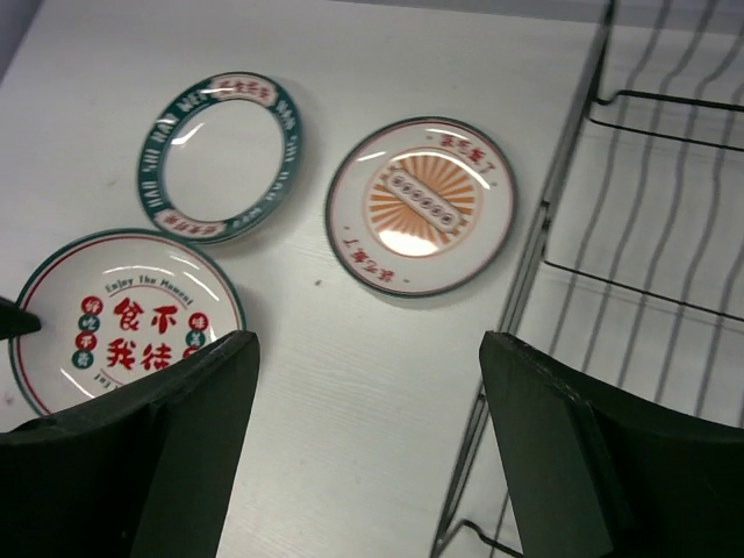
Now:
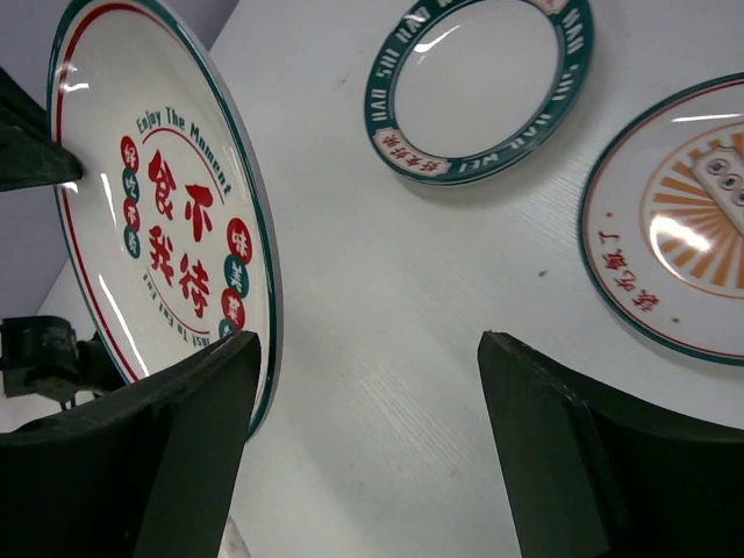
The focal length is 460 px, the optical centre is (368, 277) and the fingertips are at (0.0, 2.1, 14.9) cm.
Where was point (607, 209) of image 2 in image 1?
[344, 225]
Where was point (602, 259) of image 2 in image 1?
[352, 258]
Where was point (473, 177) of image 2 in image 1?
[245, 227]
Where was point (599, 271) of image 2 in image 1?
[352, 266]
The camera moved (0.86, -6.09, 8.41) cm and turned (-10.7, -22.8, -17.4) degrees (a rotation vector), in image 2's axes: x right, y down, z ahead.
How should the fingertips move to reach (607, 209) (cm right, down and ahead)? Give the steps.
In image 1: (344, 225)
Lens distortion: small
Corrected for the turn = (344, 225) rotated by (10.7, 22.8, 17.4) degrees = (568, 153)
Parallax in y = 153 - 209 = -56 px
Pixels from centre = 153 - 277 = -124 px
Depth = (focal length * move down - pixels from centre * move ahead) / parallax = (460 * (-6.09) - (-124) * 8.41) / (-56) = (-2801.4 - (-1042.84)) / (-56) = -1758.56 / (-56) = 31.4 cm
Right of the camera ≈ 16.5 cm
Down from the camera ≈ -4.6 cm
From the fingertips = (right, down, depth) - fingertips = (16.5, -4.6, 31.4) - (0.0, 2.1, 14.9) = (16.5, -6.7, 16.5) cm
Between the fingers? no
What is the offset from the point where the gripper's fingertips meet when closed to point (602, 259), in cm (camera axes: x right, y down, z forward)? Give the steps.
In image 1: (352, 258)
Lens distortion: small
Corrected for the turn = (352, 258) rotated by (10.7, 22.8, 17.4) degrees = (564, 191)
Parallax in y = 191 - 259 = -68 px
Pixels from centre = 191 - 277 = -86 px
Depth = (focal length * move down - pixels from centre * move ahead) / parallax = (460 * (-6.09) - (-86) * 8.41) / (-68) = (-2801.4 - (-723.26)) / (-68) = -2078.14 / (-68) = 30.6 cm
Right of the camera ≈ 15.8 cm
Down from the camera ≈ -1.2 cm
From the fingertips = (right, down, depth) - fingertips = (15.8, -1.2, 30.6) - (0.0, 2.1, 14.9) = (15.8, -3.3, 15.7) cm
Between the fingers? no
